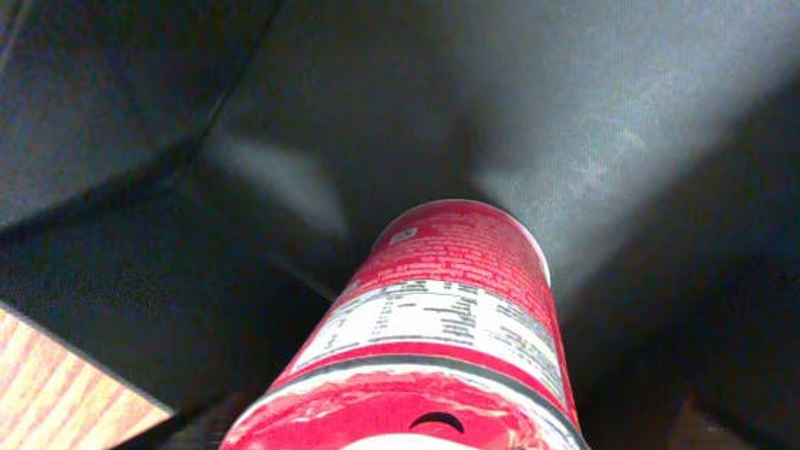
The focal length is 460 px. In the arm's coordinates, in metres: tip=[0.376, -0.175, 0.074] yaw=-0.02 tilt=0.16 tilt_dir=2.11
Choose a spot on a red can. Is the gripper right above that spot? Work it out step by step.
Red can: pixel (414, 416)
Where the gripper would land: (474, 277)
Gap right in the picture ≈ -0.004 m
Gap up in the picture ≈ 0.018 m (measured parallel to the ground, though from here the point appears below the landing spot)
Picture right, in the arm's axes = (cos(yaw), sin(yaw)) = (cos(-0.02), sin(-0.02)) = (1.000, -0.020)
Picture up, in the arm's axes = (-sin(yaw), cos(yaw)) = (0.020, 1.000)
Move = gap right × picture right + gap up × picture up = -0.004 × (1.000, -0.020) + 0.018 × (0.020, 1.000) = (-0.004, 0.018) m
Target = tip + move = (0.376, -0.175) + (-0.004, 0.018) = (0.372, -0.157) m
Distance to move = √((-0.004)² + 0.018²) = 0.018 m
Lined up (within 0.02 m)? 0.018 < 0.02, so yes
